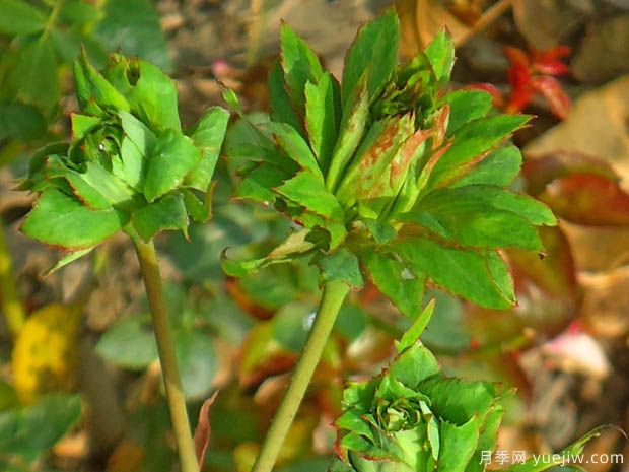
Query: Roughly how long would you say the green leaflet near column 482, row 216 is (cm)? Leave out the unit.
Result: 2.9
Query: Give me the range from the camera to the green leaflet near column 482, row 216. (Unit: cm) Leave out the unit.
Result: 26.9
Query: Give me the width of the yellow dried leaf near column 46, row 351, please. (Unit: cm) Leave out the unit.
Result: 1.9
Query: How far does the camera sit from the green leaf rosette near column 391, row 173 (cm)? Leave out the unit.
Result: 26.9
